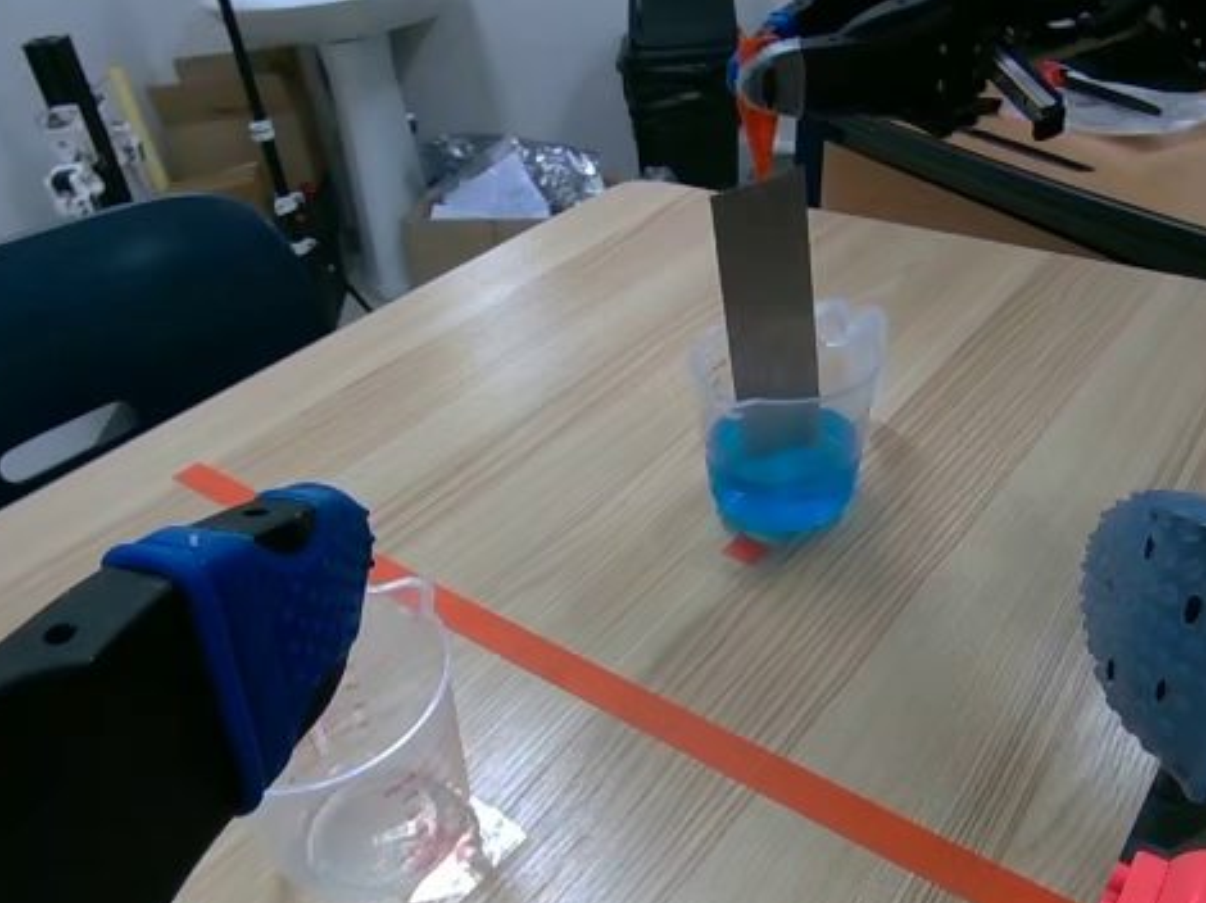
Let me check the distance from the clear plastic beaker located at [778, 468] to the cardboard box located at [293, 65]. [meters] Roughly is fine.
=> 2.33 m
